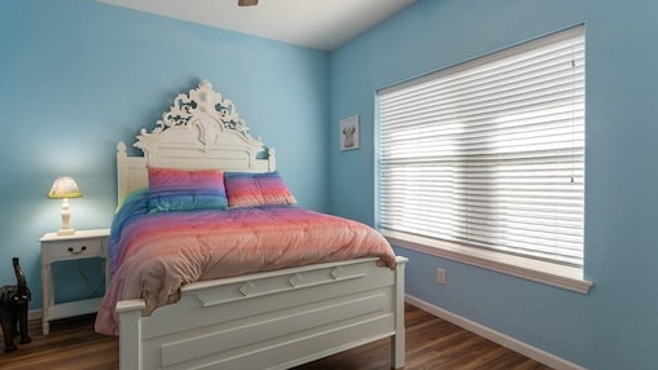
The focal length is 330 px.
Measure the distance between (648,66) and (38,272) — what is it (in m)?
4.23

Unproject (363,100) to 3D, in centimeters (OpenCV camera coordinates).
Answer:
(36, -92, 357)

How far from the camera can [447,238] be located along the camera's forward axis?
2.77 m

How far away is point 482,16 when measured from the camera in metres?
2.37

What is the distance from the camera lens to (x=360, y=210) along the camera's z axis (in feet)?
12.0

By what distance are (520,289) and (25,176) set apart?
3735mm

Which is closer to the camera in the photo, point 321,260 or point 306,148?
point 321,260

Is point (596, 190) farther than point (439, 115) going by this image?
No

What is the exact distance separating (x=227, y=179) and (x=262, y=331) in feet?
5.44

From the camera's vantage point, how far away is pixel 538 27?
81.8 inches

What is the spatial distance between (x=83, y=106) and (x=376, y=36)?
2.78 metres

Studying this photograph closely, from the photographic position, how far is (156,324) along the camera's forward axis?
1352mm

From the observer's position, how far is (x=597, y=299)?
6.05 feet

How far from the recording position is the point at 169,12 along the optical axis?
301 centimetres

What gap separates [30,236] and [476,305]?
11.4 ft

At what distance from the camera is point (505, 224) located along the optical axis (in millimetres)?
2349

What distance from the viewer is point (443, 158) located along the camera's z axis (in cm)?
277

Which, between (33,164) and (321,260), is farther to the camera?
(33,164)

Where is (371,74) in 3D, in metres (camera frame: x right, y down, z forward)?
(0.43, -1.15, 3.45)

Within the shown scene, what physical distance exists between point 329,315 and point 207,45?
9.48 feet

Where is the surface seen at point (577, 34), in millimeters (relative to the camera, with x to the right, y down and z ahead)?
(1417, -866, 1935)

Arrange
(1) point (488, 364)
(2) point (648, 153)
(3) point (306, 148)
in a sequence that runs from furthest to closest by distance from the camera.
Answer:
(3) point (306, 148), (1) point (488, 364), (2) point (648, 153)

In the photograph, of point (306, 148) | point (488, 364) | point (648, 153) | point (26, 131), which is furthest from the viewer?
point (306, 148)
